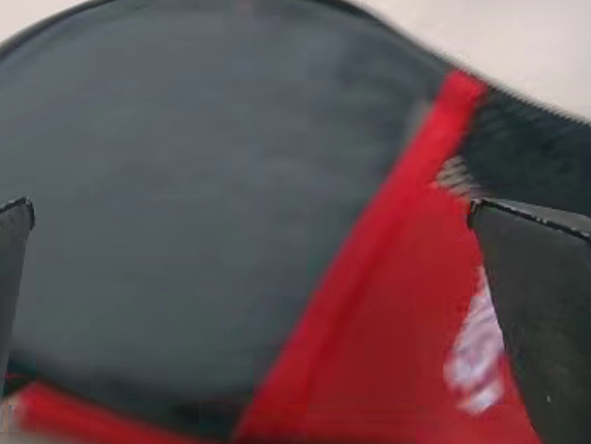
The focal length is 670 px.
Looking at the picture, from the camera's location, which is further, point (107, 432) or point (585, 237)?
point (107, 432)

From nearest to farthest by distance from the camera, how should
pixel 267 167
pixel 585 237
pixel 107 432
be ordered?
1. pixel 585 237
2. pixel 107 432
3. pixel 267 167

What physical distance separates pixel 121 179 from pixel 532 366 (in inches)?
6.02

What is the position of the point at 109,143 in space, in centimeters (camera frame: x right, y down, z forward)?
(-6.4, -2.7, 22.4)

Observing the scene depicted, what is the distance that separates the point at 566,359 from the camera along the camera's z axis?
85 millimetres

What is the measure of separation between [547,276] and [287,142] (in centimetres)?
14.2

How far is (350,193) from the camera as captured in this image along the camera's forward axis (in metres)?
0.21

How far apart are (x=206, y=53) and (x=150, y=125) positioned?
41 mm

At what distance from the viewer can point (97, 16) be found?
0.27 meters

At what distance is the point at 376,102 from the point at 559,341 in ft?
0.51

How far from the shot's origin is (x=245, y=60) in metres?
0.25

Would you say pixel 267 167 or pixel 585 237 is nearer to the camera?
pixel 585 237

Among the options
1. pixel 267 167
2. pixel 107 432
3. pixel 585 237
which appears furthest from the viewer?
pixel 267 167

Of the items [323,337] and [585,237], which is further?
[323,337]

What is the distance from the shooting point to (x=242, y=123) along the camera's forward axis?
0.752 feet

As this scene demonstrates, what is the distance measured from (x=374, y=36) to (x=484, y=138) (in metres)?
0.06

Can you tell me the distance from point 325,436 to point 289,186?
0.08 metres

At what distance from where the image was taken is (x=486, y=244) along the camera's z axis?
109 millimetres

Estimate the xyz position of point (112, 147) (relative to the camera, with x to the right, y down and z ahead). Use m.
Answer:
(-0.063, -0.026, 0.224)

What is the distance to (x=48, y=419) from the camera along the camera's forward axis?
16.2 centimetres

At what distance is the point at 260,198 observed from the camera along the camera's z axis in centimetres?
21.0

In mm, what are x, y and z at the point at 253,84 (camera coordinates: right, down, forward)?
(-15, -50, 240)

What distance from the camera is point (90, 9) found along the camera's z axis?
0.27 m
